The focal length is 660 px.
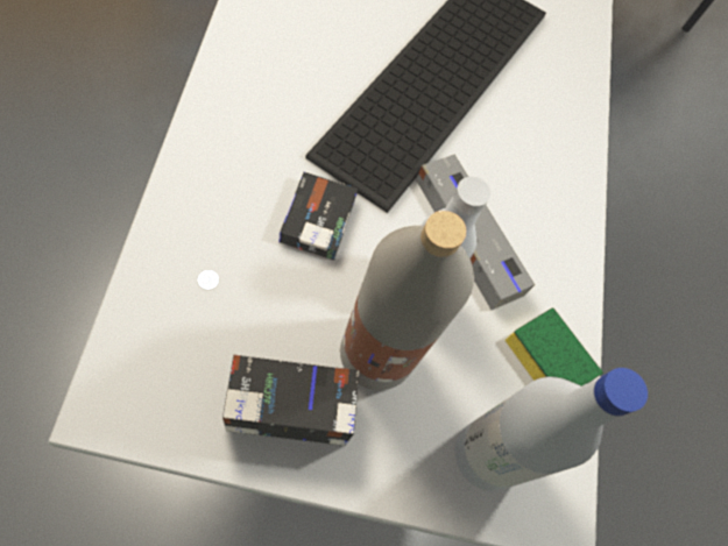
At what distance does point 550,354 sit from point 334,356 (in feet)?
0.79

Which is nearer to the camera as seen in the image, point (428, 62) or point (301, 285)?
point (301, 285)

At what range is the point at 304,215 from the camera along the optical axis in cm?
79.0

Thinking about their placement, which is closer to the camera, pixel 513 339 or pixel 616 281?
pixel 513 339

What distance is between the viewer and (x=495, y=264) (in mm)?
788

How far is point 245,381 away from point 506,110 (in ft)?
1.77

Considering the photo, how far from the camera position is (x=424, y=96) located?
901 millimetres

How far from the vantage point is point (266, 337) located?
75.2cm

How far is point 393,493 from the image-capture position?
0.70 metres

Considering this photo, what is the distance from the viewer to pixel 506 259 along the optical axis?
2.600ft

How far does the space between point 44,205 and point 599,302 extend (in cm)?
133.2

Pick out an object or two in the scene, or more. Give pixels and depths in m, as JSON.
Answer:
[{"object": "bottle", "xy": [407, 299], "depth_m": 0.524}, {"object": "box", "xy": [318, 215], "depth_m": 0.793}, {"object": "keyboard", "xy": [425, 91], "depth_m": 0.904}]

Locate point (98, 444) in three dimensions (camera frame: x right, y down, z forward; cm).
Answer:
(-27.8, 17.9, 68.0)

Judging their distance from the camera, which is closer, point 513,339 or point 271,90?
point 513,339

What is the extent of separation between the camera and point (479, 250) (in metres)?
0.79

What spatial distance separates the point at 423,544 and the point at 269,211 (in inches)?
35.75

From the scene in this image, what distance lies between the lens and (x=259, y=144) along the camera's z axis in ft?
2.80

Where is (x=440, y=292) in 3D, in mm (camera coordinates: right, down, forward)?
(60, 15, 518)
